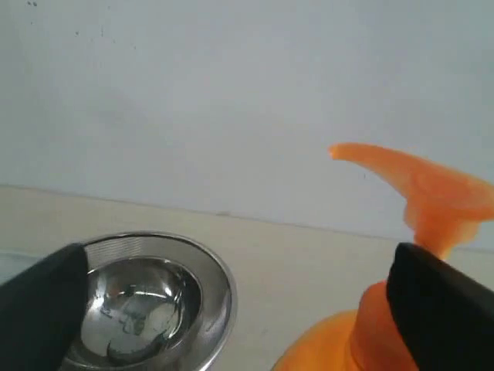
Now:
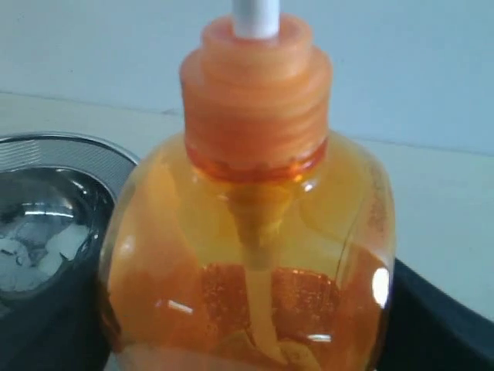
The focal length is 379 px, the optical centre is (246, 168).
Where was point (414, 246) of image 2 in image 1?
hidden
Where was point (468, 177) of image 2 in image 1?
[475, 263]
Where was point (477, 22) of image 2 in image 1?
[462, 140]
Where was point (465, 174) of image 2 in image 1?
[472, 260]
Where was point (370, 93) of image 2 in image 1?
[384, 192]
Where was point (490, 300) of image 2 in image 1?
out of view
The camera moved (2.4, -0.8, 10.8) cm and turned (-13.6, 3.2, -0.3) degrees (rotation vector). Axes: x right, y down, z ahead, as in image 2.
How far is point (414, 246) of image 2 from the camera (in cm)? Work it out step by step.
Match in image 1: hidden, so can't triangulate
Depth ≈ 35.2 cm
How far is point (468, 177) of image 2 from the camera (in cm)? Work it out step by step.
Match in image 1: (475, 263)
Lens distortion: small
Without the rotation = (475, 263) rotated by (13.6, -3.2, 0.3) degrees = (441, 171)
Shift in x = 441 − 468 = -27 px
Pixels from centre = 441 − 246 = 195 px
Depth = (focal length × move right − pixels from centre × move ahead) ÷ shift = (379 × 2.4 − 195 × 10.8) ÷ (-27) = (909.6 − 2106) ÷ (-27) = -1196.4 ÷ (-27) = 44.3 cm
